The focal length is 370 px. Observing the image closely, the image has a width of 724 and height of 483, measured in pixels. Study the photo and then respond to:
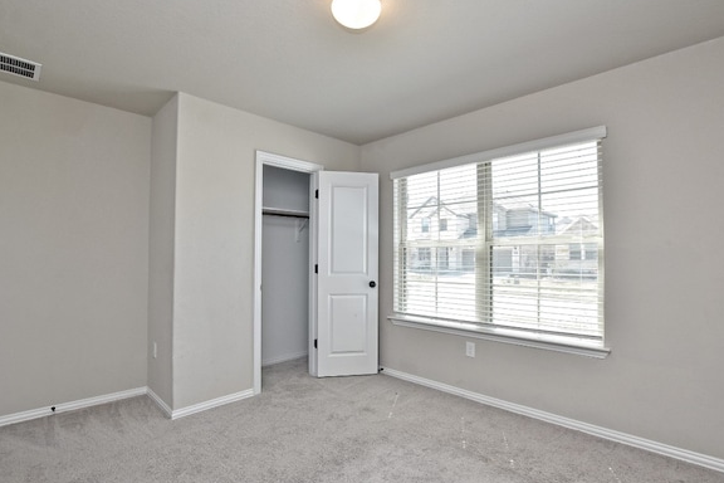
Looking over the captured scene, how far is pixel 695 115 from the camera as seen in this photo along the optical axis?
2.33 m

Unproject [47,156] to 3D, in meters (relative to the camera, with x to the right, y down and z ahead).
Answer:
(-2.50, -0.67, 2.91)

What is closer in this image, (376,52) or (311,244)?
(376,52)

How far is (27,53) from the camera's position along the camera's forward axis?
7.72 ft

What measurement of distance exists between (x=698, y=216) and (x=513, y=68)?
1490 mm

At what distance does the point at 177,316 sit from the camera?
293cm

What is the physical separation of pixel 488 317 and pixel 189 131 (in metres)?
2.96

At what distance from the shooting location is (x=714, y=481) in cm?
209

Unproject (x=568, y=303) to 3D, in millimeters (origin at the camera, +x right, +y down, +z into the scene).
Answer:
(1533, 463, 2760)

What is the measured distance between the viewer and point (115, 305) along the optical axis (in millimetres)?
3232

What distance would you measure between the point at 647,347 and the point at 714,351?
1.04 ft

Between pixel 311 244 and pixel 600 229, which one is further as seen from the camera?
pixel 311 244

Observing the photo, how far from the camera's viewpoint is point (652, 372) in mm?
2422

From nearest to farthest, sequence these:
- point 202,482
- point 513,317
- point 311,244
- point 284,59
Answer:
point 202,482 < point 284,59 < point 513,317 < point 311,244

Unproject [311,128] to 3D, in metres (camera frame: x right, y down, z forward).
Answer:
(-0.53, -1.16, 3.83)

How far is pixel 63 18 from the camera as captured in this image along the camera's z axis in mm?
2015

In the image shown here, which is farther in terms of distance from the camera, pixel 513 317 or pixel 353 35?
pixel 513 317

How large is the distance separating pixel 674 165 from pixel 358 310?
9.26ft

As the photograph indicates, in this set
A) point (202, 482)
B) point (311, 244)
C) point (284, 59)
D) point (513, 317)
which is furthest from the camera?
point (311, 244)

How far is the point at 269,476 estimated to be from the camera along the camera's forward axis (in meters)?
2.09

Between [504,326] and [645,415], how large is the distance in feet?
3.38

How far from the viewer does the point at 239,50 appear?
7.77 ft

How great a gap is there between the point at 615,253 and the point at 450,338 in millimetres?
1510
